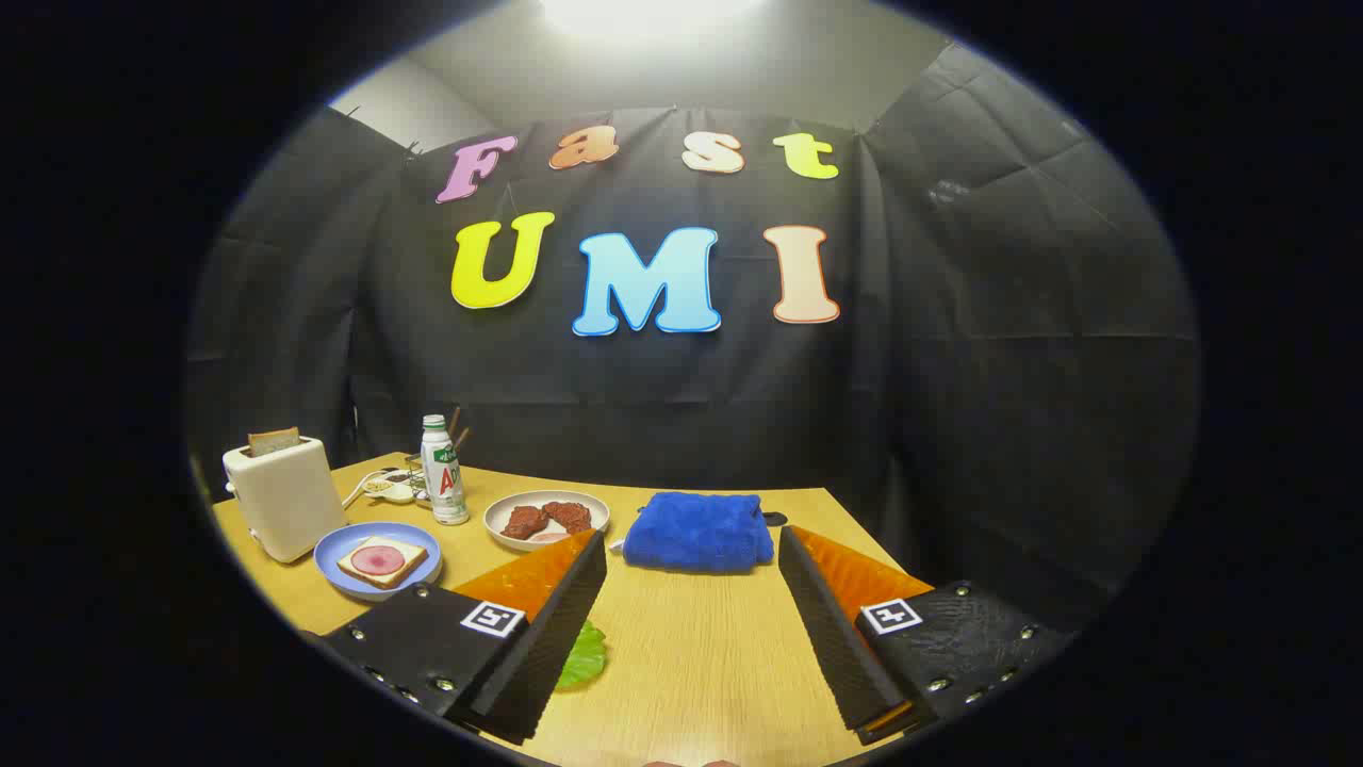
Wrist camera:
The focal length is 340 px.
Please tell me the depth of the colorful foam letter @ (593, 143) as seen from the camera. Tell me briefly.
Maybe 73.2 cm.

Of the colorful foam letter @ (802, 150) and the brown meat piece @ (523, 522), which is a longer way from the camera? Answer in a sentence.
That would be the colorful foam letter.

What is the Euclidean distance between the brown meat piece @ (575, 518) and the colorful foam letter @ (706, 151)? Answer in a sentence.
My estimate is 103.4 cm.

